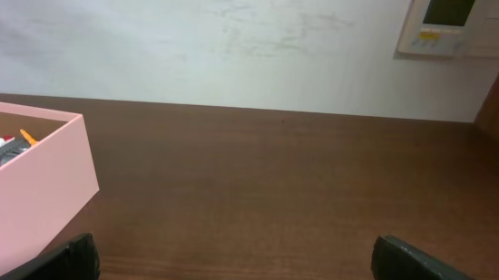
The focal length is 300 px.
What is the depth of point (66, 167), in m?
0.303
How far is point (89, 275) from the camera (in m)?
0.089
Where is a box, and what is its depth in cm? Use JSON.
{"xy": [14, 209], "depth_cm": 24.4}
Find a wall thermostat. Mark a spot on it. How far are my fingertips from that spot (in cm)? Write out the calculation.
Where the fingertips would meet: at (238, 249), depth ≈ 9.5 cm
Wall thermostat: at (445, 16), depth ≈ 52.6 cm
Ahead = object depth - fingertip depth = 52.6 - 9.5 = 43.1 cm
Right of the fingertips ≈ 37.4 cm
Down from the fingertips ≈ -26.0 cm
Straight-line distance = √(ahead² + right² + down²) = √(43.1² + 37.4² + (-26.0)²) = 62.7 cm
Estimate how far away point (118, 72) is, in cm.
58.6
